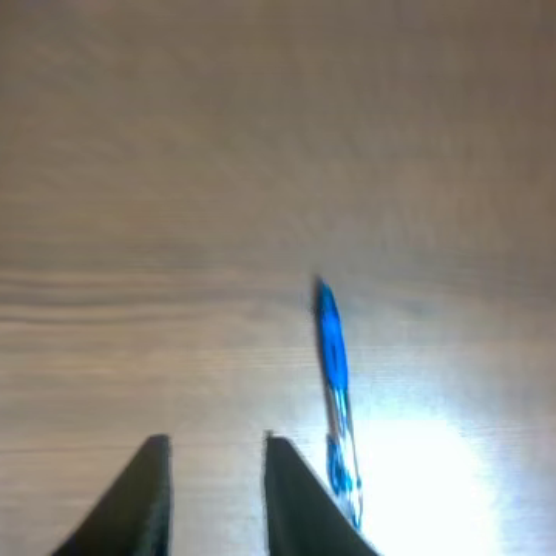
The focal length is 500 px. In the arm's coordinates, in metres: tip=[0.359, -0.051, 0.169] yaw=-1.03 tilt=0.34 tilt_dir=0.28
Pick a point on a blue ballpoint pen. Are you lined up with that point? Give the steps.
Blue ballpoint pen: at (342, 457)
Spot straight below the gripper: (190, 308)
Gap right in the image: about 0.087 m
Gap up in the image: about -0.087 m
Image right, in the arm's axes = (cos(yaw), sin(yaw)) = (cos(-1.03), sin(-1.03)) = (0.515, -0.857)
Image up, in the arm's axes = (-sin(yaw), cos(yaw)) = (0.857, 0.515)
Move = gap right * image right + gap up * image up = 0.087 * (0.515, -0.857) + (-0.087) * (0.857, 0.515) = (-0.030, -0.119) m
Goal = tip + move = (0.359, -0.051) + (-0.030, -0.119) = (0.329, -0.170) m
Distance to move = sqrt((-0.030)^2 + (-0.119)^2) = 0.123 m
Lined up (within 0.02 m)? 0.123 >= 0.02, so no
